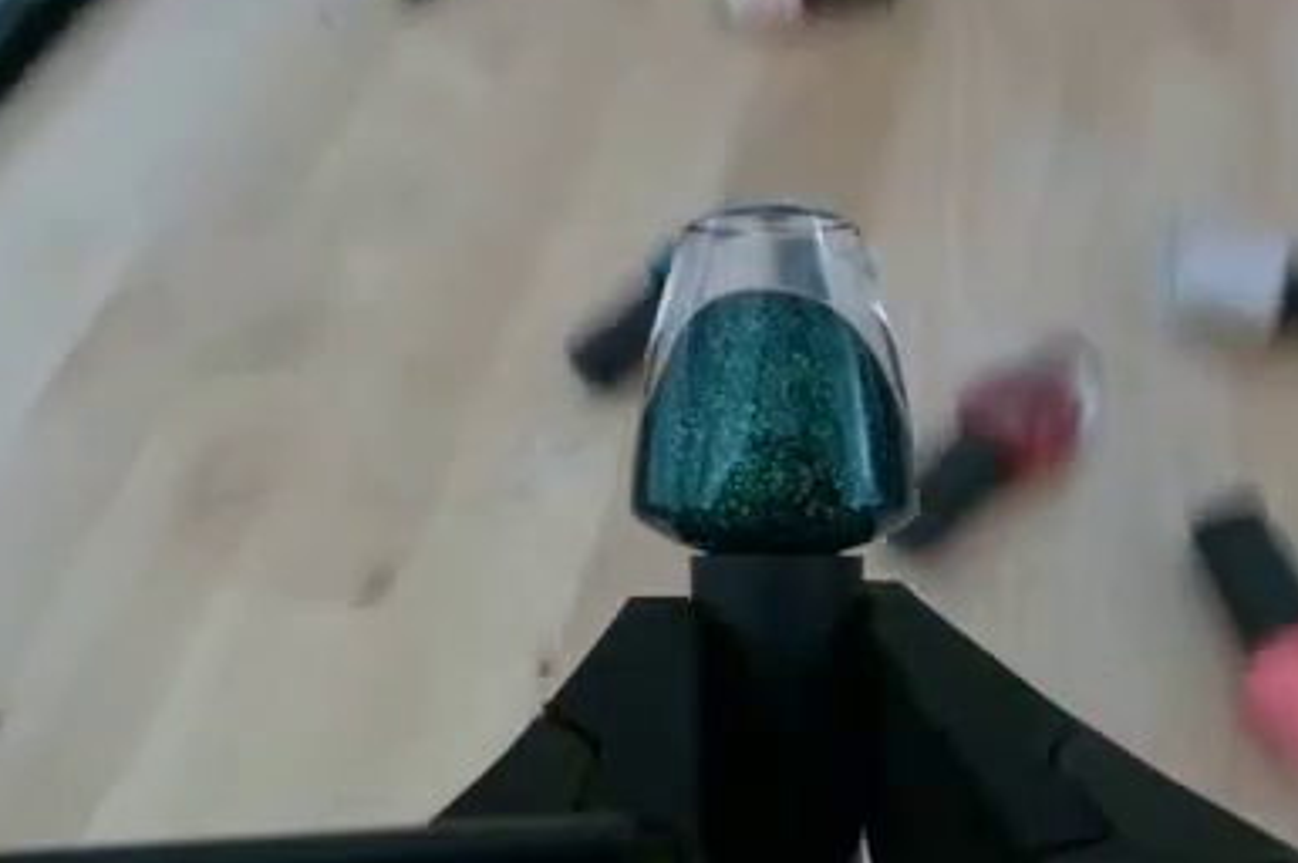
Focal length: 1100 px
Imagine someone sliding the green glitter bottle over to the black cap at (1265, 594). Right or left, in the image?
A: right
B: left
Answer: A
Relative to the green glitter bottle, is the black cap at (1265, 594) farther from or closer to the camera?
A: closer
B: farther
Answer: B
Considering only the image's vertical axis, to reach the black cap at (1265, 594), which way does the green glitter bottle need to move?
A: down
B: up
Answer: A
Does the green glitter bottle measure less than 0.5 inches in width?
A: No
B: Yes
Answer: A
